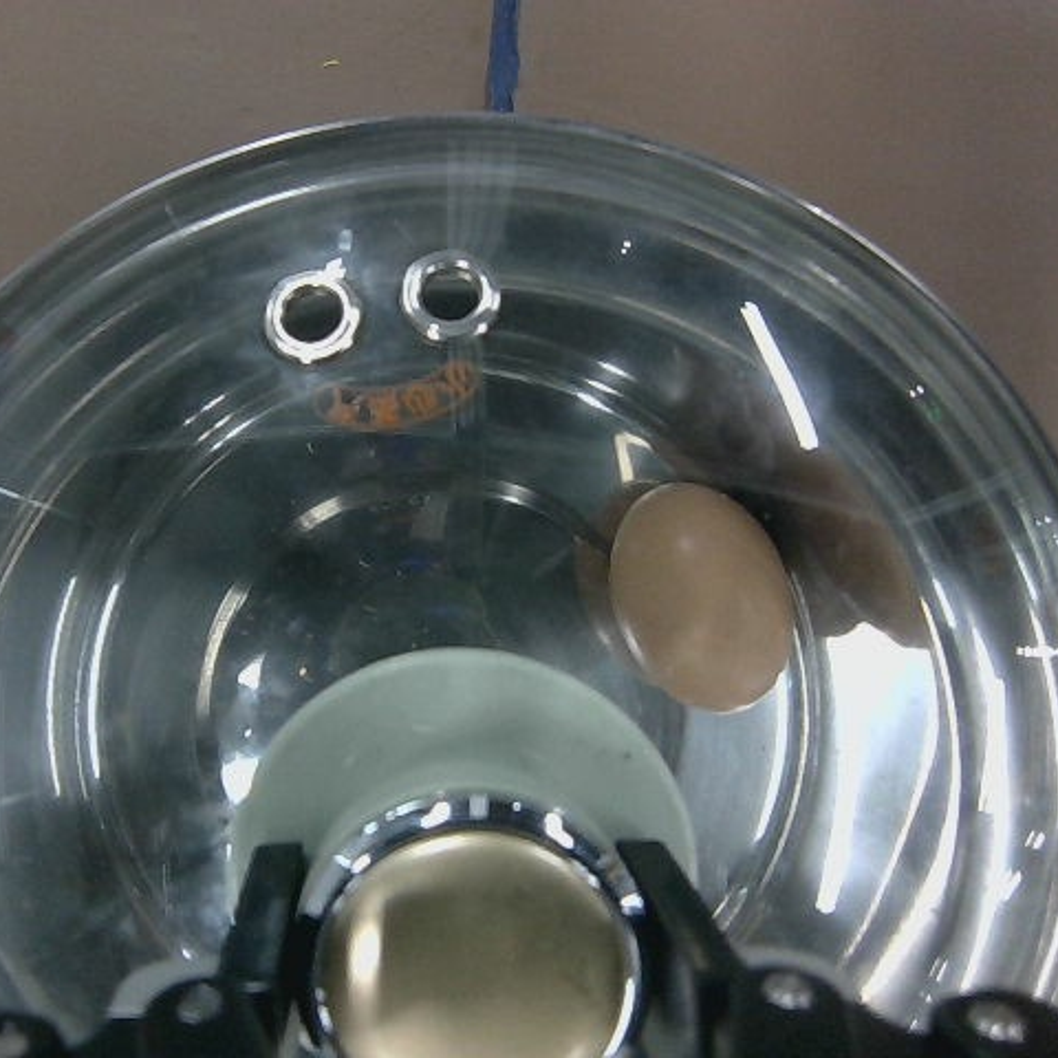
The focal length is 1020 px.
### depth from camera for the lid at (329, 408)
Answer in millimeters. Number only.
250

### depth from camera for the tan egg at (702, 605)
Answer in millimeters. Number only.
243

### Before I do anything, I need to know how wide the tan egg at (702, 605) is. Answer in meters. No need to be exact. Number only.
0.04

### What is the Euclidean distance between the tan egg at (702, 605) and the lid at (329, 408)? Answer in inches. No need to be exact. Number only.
4

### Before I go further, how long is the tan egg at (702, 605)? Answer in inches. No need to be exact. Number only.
2

